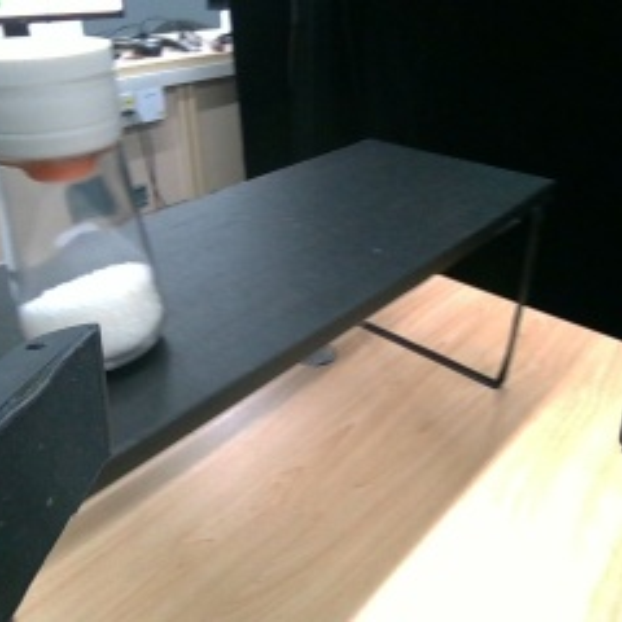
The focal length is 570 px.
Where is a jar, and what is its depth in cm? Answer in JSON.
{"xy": [37, 84], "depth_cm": 20.9}
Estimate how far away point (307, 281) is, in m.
0.34
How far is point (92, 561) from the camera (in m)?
0.45
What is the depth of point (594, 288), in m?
1.07
